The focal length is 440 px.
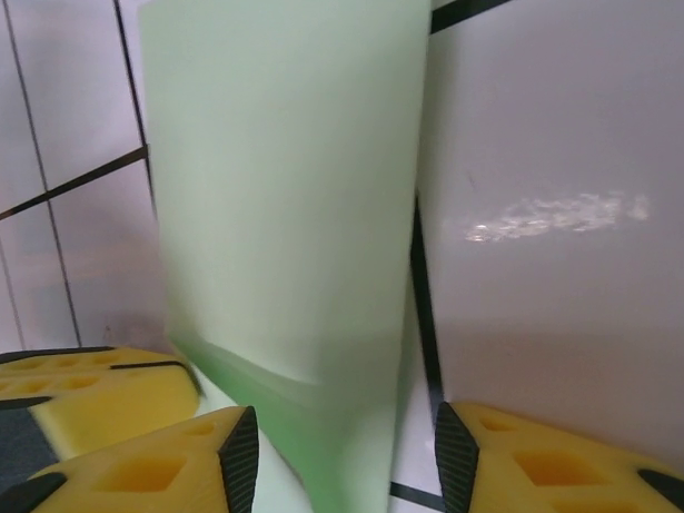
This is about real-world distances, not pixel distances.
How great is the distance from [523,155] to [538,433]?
0.156 feet

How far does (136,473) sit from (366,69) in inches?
3.41

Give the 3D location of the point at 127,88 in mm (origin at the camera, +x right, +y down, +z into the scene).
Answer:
(-75, -58, 152)

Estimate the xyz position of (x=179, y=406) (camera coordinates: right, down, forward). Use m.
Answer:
(-0.048, 0.044, 0.128)

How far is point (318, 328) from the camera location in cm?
11.3

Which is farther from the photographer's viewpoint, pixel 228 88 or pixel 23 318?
pixel 23 318

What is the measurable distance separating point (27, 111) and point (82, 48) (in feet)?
0.234

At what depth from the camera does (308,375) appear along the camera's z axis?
0.386 ft

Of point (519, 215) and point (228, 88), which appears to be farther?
point (228, 88)

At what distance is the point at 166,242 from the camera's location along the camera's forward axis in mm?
152

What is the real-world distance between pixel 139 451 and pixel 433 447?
0.061 m

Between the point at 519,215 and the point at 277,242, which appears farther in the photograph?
the point at 277,242

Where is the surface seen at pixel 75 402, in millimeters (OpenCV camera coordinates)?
(-67, 37, 108)

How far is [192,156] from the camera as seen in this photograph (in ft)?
0.442

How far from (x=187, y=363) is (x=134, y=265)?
0.045 metres

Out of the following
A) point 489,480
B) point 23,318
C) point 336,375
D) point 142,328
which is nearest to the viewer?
point 489,480

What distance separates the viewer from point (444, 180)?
8.6cm

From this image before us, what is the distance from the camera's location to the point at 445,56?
8.2 cm

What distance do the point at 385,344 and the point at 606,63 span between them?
67mm

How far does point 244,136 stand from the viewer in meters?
0.119

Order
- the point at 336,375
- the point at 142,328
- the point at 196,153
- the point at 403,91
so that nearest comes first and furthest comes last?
the point at 403,91, the point at 336,375, the point at 196,153, the point at 142,328

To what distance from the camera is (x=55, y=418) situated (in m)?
0.104

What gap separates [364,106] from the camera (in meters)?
0.094
